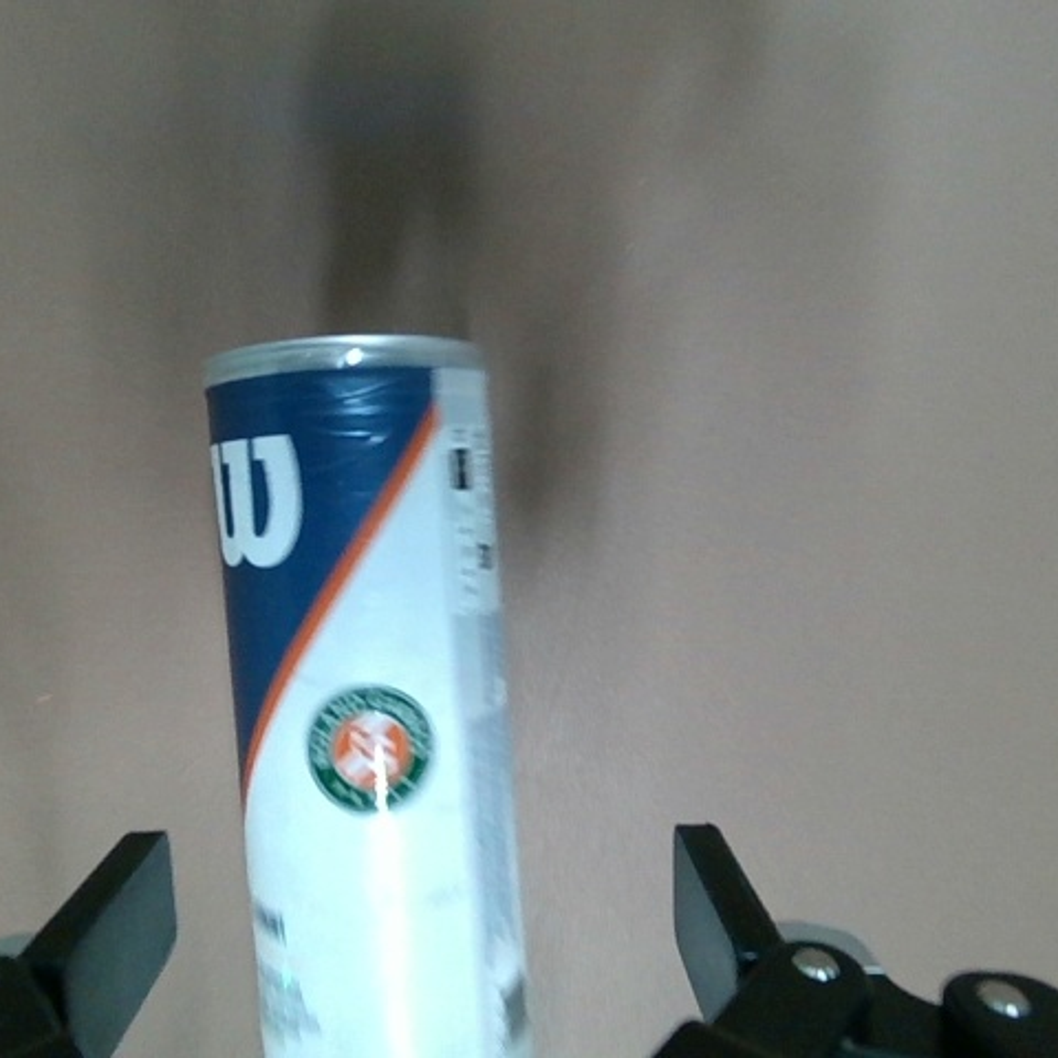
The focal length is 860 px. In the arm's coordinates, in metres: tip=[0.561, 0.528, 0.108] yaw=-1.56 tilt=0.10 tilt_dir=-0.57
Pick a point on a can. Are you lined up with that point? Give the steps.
Can: at (351, 439)
Spot straight below the gripper: (425, 842)
Gap right in the picture ≈ -0.012 m
Gap up in the picture ≈ 0.077 m
Picture right, in the arm's axes = (cos(yaw), sin(yaw)) = (cos(-1.56), sin(-1.56)) = (0.011, -1.000)
Picture up, in the arm's axes = (-sin(yaw), cos(yaw)) = (1.000, 0.011)
Move = gap right · picture right + gap up · picture up = -0.012 · (0.011, -1.000) + 0.077 · (1.000, 0.011) = (0.077, 0.013) m
Goal = tip + move = (0.561, 0.528) + (0.077, 0.013) = (0.638, 0.541) m
Length of the move = √(0.077² + 0.013²) = 0.078 m
Lined up (within 0.02 m)? 0.078 ≥ 0.02, so no
